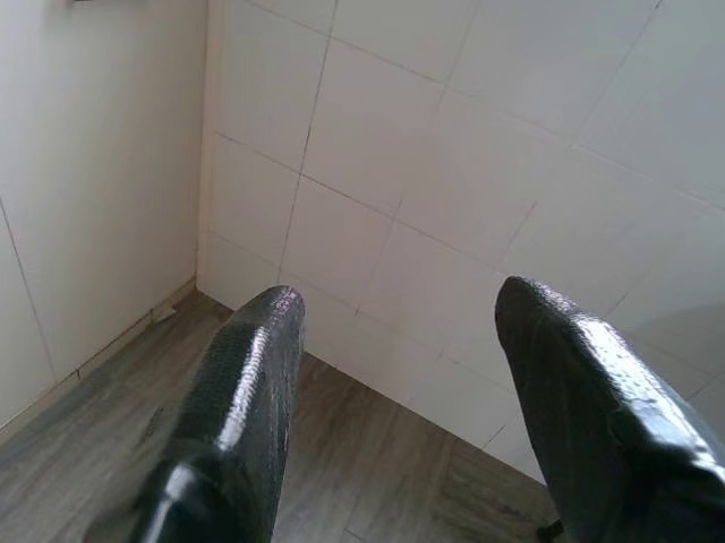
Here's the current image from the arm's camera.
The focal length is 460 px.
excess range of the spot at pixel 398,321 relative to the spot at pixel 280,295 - 81.9cm.
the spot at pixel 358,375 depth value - 104.7cm.
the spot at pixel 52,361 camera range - 79.5cm.
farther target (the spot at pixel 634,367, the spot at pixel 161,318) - The spot at pixel 161,318.
